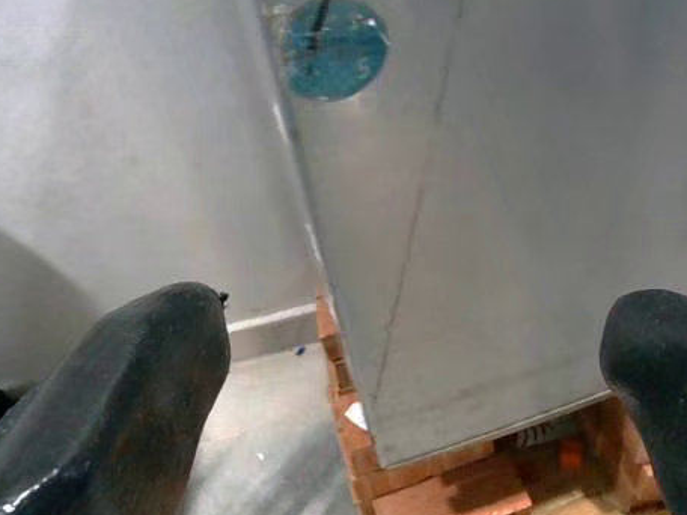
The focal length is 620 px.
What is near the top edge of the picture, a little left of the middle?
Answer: A round blue disc, like a sticker
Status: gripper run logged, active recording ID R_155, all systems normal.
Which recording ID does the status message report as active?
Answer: R_155
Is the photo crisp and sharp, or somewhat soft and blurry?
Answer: It is somewhat soft and blurry.
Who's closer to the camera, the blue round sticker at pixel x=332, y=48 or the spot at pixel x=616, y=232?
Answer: The blue round sticker at pixel x=332, y=48.
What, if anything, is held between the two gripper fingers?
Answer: Nothing
